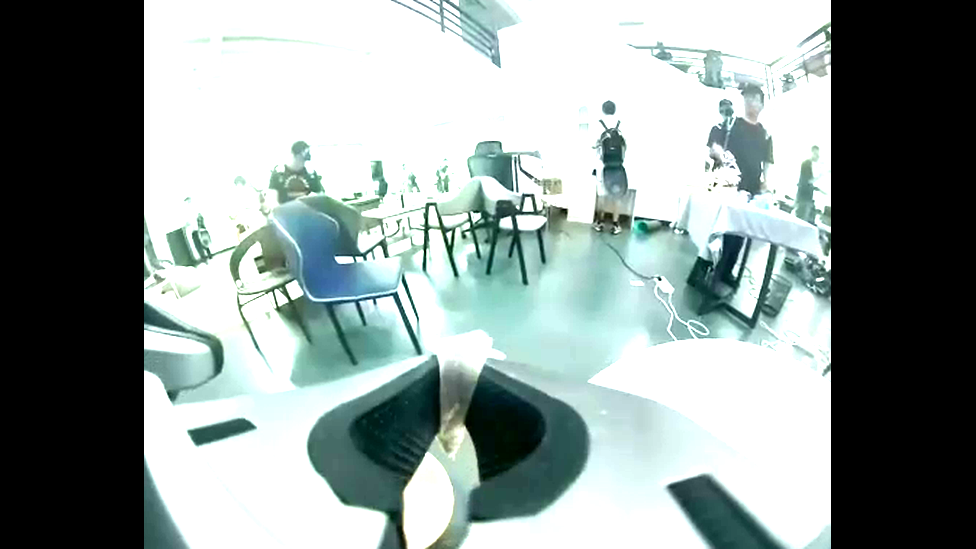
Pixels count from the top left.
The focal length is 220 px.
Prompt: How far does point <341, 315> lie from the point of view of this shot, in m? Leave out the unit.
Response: 1.35

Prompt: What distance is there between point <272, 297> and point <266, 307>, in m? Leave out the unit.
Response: 0.14

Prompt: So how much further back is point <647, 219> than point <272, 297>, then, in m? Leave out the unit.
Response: 1.96

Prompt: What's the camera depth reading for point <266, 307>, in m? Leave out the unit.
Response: 1.29

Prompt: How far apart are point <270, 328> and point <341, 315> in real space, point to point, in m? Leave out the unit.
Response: 0.57

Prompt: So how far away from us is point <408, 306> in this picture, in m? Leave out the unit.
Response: 1.50

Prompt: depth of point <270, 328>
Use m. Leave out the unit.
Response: 1.12

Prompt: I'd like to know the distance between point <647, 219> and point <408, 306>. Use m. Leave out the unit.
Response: 3.97

